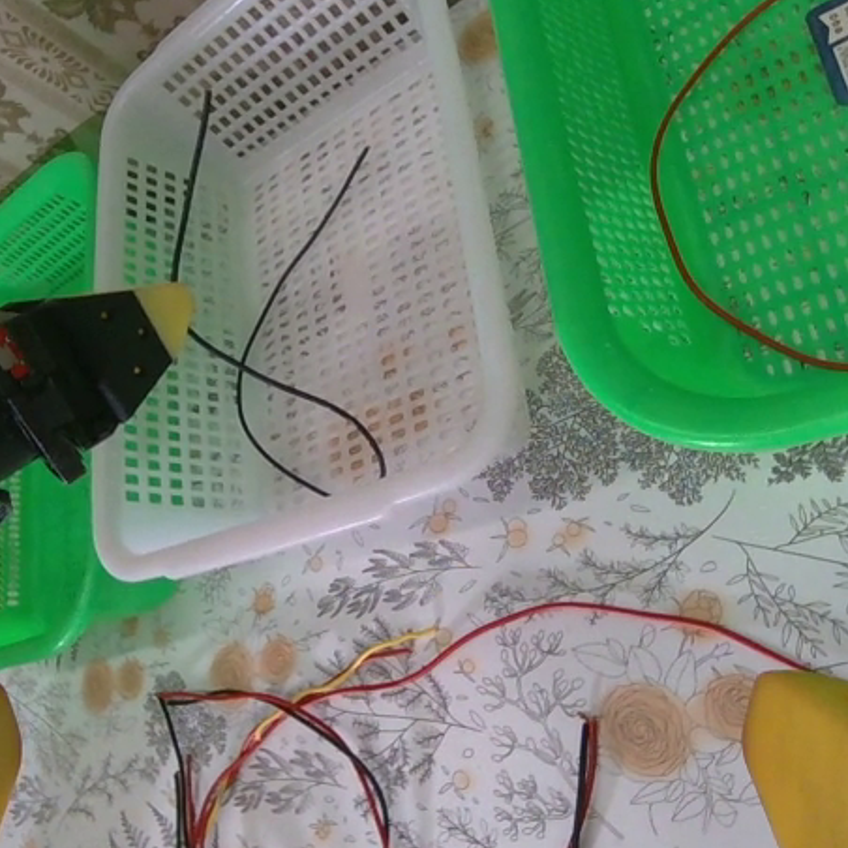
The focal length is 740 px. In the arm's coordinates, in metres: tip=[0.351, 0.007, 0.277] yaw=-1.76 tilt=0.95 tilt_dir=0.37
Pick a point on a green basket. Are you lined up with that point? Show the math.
Green basket: pixel (815, 209)
Where the gripper would land if lowered straight down: (768, 678)
Error right in the image ≈ 0.054 m
Error up in the image ≈ 0.194 m
Image right, in the arm's axes = (cos(yaw), sin(yaw)) = (cos(-1.76), sin(-1.76)) = (-0.188, -0.982)
Image up, in the arm's axes = (-sin(yaw), cos(yaw)) = (0.982, -0.188)
Move = error right · image right + error up · image up = 0.054 · (-0.188, -0.982) + 0.194 · (0.982, -0.188) = (0.180, -0.089) m
Target = tip + move = (0.351, 0.007) + (0.180, -0.089) = (0.531, -0.082) m
Distance to move = √(0.180² + (-0.089)²) = 0.201 m
Lined up (within 0.02 m)? 0.201 ≥ 0.02, so no
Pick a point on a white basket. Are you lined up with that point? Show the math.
White basket: pixel (391, 321)
Where the gripper would land if lowered straight down: (768, 678)
Error right in the image ≈ -0.169 m
Error up in the image ≈ 0.208 m
Image right, in the arm's axes = (cos(yaw), sin(yaw)) = (cos(-1.76), sin(-1.76)) = (-0.188, -0.982)
Image up, in the arm's axes = (-sin(yaw), cos(yaw)) = (0.982, -0.188)
Move = error right · image right + error up · image up = -0.169 · (-0.188, -0.982) + 0.208 · (0.982, -0.188) = (0.236, 0.127) m
Target = tip + move = (0.351, 0.007) + (0.236, 0.127) = (0.587, 0.134) m
Distance to move = √(0.236² + 0.127²) = 0.268 m
Lined up (within 0.02 m)? 0.268 ≥ 0.02, so no
